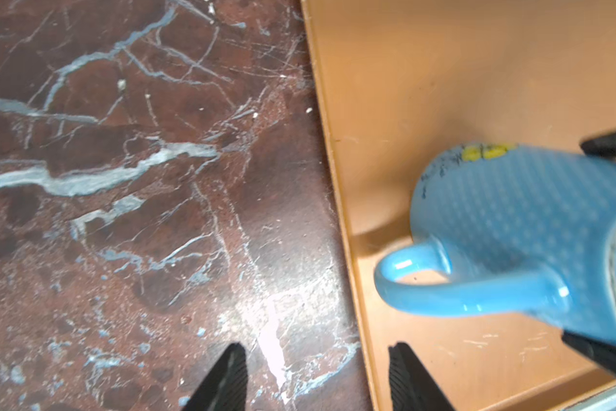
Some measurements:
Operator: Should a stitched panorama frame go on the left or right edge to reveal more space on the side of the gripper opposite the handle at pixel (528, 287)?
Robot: Left
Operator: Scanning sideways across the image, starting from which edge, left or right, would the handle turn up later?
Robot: Left
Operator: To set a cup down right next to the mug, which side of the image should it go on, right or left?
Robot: Right
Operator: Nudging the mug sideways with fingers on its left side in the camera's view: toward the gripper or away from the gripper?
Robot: Away from the gripper
